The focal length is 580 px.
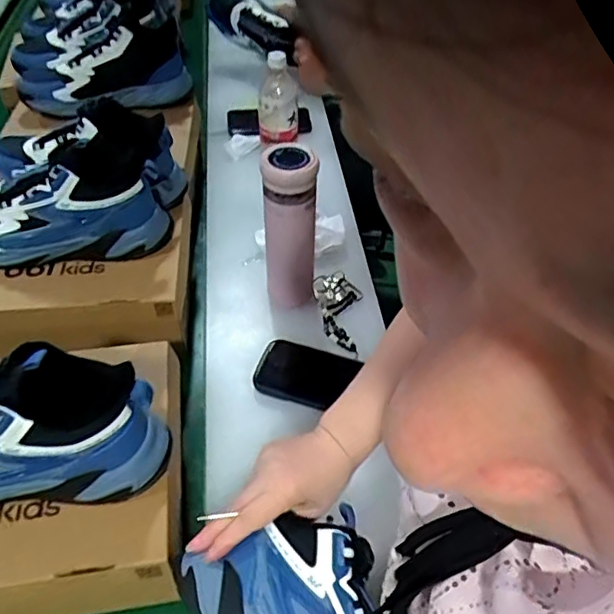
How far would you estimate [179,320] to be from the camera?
733 mm

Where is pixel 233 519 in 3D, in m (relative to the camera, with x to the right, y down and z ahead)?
(-0.062, 0.179, 0.488)

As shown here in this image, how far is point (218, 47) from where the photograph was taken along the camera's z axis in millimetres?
1572

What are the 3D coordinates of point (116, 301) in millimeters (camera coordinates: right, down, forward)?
(-232, -7, 703)

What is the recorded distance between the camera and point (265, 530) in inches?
19.00

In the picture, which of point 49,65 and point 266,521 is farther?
point 49,65

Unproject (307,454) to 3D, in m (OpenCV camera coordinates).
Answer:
(0.000, 0.129, 0.505)

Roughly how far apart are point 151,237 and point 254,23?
0.68 metres

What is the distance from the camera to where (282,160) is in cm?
66.1

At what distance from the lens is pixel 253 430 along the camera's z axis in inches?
26.32

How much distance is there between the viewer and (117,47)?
95.9 cm

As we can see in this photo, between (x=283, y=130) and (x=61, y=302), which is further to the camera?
(x=283, y=130)

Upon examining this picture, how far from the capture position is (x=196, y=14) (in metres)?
1.52

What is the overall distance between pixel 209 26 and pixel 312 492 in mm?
1391

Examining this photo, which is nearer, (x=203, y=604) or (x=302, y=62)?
(x=203, y=604)

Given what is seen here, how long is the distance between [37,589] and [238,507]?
0.18 m

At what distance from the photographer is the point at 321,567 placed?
0.46m

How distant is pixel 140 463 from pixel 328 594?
195 mm

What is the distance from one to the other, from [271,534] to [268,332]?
33.9 centimetres

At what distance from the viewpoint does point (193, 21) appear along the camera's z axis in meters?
1.48

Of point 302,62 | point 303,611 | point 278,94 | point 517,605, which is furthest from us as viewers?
point 302,62

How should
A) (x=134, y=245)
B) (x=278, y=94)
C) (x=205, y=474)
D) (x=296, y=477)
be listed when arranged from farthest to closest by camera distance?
1. (x=278, y=94)
2. (x=134, y=245)
3. (x=205, y=474)
4. (x=296, y=477)

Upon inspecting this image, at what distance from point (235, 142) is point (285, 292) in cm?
43.8
